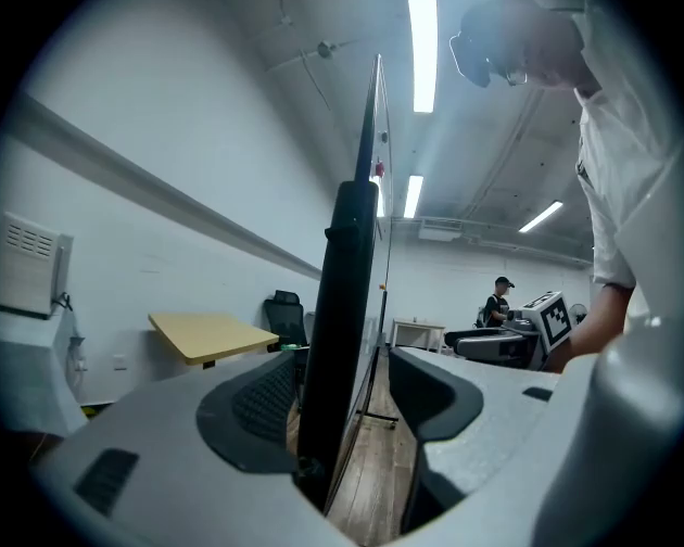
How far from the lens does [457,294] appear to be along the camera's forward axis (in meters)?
4.062

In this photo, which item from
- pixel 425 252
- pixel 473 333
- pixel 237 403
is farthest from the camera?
pixel 425 252

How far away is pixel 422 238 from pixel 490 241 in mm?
2048

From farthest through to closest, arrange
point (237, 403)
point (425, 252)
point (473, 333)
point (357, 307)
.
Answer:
point (425, 252), point (473, 333), point (357, 307), point (237, 403)

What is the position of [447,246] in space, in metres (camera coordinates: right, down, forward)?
(3.237, -0.813, 4.463)

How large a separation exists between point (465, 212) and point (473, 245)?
1149 millimetres

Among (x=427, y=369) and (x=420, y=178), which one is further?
(x=420, y=178)

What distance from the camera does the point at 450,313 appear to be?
4034 mm

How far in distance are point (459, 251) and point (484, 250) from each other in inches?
31.84

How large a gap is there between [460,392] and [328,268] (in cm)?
7.3

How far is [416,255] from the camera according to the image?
475.8 centimetres

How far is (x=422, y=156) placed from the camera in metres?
2.579

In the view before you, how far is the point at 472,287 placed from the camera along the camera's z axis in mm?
3931

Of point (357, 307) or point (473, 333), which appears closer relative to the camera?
point (357, 307)

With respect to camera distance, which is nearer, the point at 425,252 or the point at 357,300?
the point at 357,300

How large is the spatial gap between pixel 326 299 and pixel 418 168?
3920 millimetres

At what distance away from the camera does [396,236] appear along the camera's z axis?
5097mm

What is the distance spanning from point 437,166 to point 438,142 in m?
0.586

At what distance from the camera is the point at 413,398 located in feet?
0.210

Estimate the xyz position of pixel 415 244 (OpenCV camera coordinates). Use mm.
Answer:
(2297, -904, 4836)

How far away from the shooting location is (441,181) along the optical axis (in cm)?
305.0

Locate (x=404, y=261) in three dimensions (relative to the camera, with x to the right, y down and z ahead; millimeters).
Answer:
(1922, -385, 4848)

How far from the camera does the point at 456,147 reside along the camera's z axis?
212.4 centimetres
